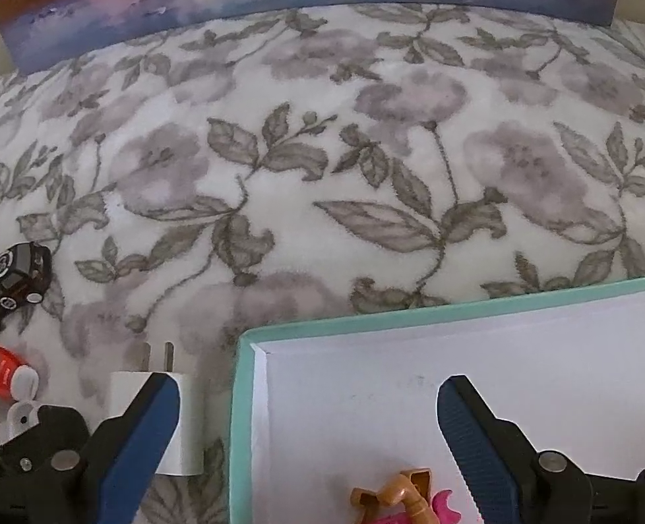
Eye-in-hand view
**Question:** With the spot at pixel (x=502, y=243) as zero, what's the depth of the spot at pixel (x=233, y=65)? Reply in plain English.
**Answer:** By about 7.5 cm.

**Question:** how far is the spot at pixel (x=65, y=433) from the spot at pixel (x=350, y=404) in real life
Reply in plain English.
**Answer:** Estimated: 12.2 cm.

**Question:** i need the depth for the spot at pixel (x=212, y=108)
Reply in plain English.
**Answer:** Around 24.0 cm.

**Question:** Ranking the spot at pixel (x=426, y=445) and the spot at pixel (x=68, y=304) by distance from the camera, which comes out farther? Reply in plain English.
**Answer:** My answer is the spot at pixel (x=68, y=304).

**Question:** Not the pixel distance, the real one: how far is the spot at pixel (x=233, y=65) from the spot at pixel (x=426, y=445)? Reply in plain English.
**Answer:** Estimated: 26.2 cm.

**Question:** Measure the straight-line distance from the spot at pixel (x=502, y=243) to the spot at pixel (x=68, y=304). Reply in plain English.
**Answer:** Roughly 23.1 cm in a straight line.

